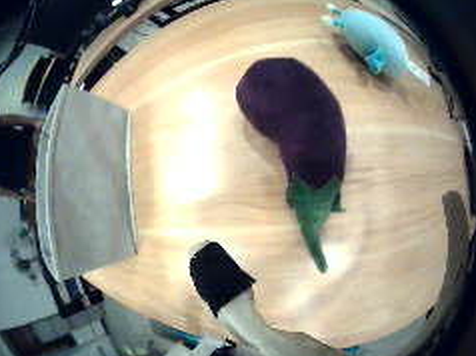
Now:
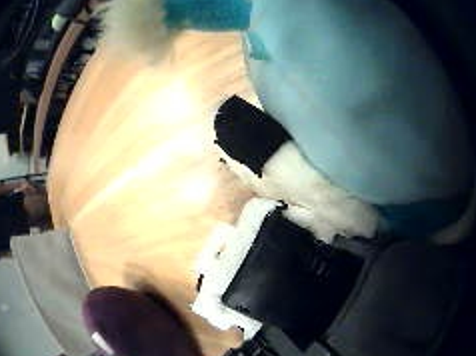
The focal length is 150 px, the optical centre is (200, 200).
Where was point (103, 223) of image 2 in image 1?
[229, 69]
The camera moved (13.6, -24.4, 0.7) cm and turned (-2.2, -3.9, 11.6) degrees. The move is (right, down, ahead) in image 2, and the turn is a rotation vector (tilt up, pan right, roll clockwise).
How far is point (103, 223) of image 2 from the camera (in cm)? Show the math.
In image 1: (229, 69)
Lens distortion: too large to triangulate
Depth ≈ 16.5 cm
